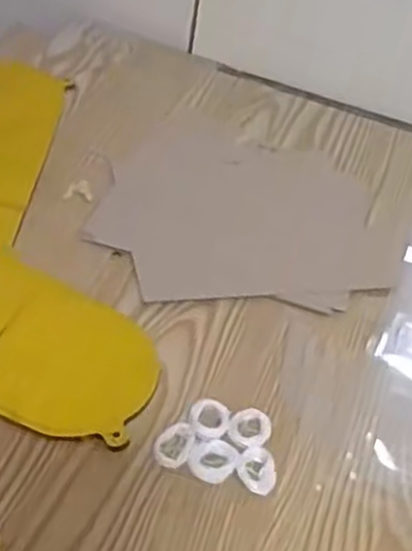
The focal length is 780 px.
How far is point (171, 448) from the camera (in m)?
0.458
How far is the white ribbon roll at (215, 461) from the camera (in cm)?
45.3
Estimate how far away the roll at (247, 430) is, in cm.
46.8
